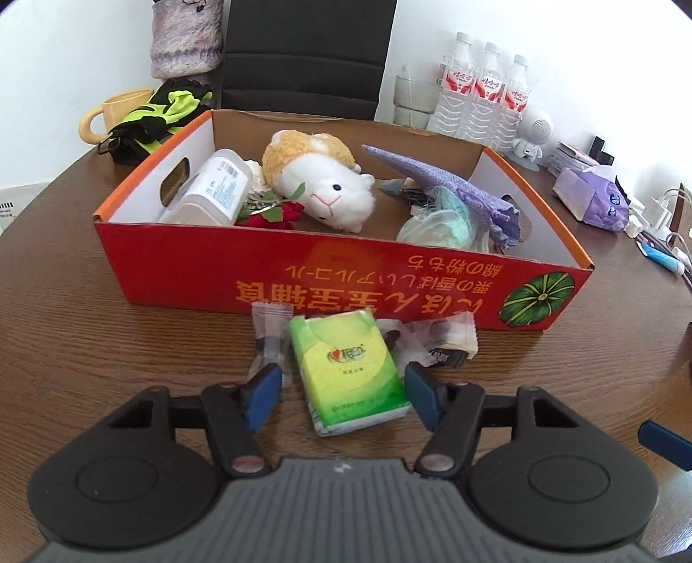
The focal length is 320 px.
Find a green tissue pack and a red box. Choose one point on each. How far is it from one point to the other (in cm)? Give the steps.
Green tissue pack: at (348, 372), depth ≈ 16.1 cm
Red box: at (328, 277), depth ≈ 17.4 cm
Offset in the image plane ≈ 5.0 cm
Depth offset = 17.4 - 16.1 = 1.3 cm
Straight-line distance = √(offset in the image plane² + depth offset²) = √(5.0² + 1.3²) = 5.2 cm
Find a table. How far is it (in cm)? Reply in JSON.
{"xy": [87, 338], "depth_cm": 16.4}
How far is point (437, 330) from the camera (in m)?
0.190
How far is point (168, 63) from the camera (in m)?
0.361
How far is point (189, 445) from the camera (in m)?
0.134
